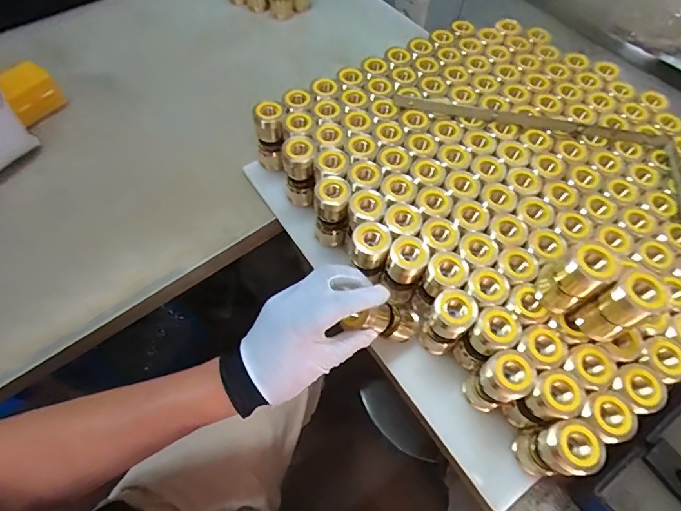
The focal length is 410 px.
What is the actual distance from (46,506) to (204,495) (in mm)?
227

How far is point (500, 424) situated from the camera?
0.43 m

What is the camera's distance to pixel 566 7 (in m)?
0.70

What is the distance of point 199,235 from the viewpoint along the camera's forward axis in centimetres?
51.1

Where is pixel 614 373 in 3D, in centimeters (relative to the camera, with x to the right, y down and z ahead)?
(24.7, 10.7, 37.3)

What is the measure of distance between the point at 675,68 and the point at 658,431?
53.2 cm

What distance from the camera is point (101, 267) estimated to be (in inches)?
20.27

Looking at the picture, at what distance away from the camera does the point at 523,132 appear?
51.5cm

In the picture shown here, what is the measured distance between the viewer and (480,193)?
464mm

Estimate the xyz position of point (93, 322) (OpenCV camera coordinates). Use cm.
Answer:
(-27.4, 7.5, 45.9)

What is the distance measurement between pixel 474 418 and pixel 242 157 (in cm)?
49.7

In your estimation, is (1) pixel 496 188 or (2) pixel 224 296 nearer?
(1) pixel 496 188

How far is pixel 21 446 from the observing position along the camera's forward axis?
1.098 feet

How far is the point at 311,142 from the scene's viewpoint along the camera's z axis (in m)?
0.49

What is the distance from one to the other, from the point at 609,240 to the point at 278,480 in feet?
1.71

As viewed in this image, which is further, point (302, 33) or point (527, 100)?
point (302, 33)

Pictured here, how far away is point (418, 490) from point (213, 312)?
72.3cm

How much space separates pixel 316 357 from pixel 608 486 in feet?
0.93

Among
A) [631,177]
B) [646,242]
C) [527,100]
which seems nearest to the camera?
[646,242]

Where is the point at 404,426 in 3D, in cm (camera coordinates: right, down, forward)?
(16.9, 45.0, 108.5)

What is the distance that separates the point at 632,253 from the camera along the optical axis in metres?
0.44

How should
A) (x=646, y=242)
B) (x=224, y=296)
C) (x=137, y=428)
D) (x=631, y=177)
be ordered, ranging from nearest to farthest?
1. (x=137, y=428)
2. (x=646, y=242)
3. (x=631, y=177)
4. (x=224, y=296)
